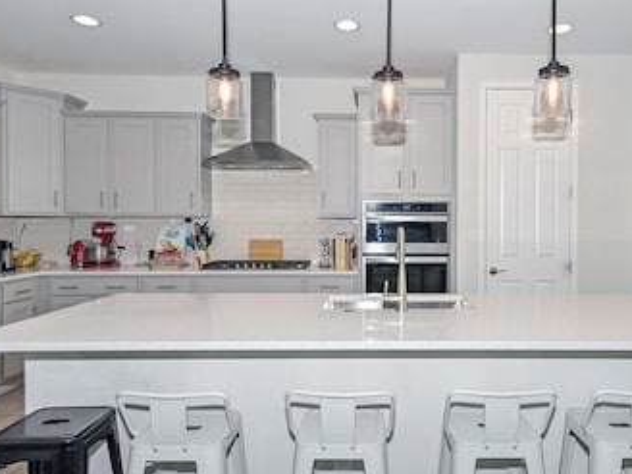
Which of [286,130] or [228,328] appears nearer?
[228,328]

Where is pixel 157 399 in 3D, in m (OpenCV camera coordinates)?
(-0.49, 0.51, 1.84)

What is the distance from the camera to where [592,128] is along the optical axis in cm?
412

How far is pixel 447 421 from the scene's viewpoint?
6.34 feet

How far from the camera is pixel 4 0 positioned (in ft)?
11.3

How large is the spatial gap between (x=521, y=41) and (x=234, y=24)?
1.99m

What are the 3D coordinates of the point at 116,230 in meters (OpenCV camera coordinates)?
(-1.78, -0.07, 5.31)

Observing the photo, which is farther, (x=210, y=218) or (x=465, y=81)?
(x=210, y=218)

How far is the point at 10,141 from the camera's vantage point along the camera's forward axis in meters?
4.74

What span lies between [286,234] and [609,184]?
9.19 feet

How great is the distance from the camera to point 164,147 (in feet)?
16.3

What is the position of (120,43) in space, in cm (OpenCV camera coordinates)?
(-140, -142, 422)

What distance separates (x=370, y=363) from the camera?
220 centimetres

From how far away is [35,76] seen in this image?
5297mm

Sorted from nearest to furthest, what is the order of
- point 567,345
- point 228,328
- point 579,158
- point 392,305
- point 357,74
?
point 567,345 → point 228,328 → point 392,305 → point 579,158 → point 357,74

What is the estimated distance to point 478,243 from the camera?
4209 mm

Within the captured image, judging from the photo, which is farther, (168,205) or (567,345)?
(168,205)

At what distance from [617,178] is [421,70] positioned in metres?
1.84

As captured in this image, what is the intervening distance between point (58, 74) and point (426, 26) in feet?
11.3

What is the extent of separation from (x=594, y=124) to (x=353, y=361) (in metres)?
3.10

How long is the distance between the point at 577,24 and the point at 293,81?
2.56 metres

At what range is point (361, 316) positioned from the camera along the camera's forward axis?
7.56ft

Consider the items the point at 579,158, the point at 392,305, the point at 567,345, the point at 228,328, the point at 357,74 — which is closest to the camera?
the point at 567,345
